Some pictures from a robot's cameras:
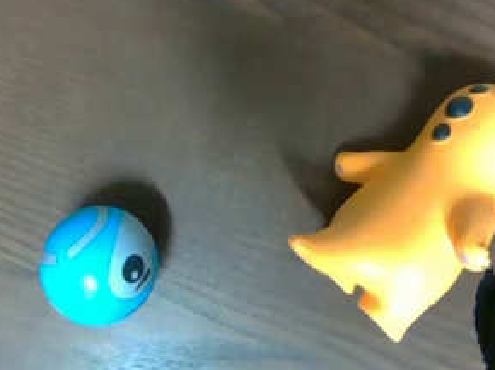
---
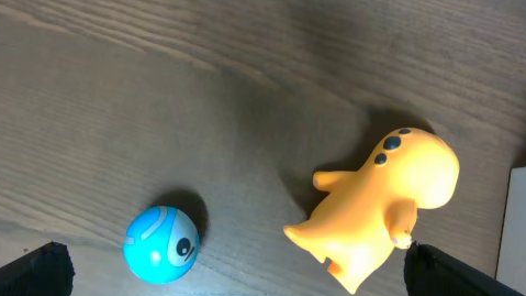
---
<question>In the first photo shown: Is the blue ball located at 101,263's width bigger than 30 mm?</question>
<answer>yes</answer>
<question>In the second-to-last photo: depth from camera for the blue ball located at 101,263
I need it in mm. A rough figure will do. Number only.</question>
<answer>261</answer>
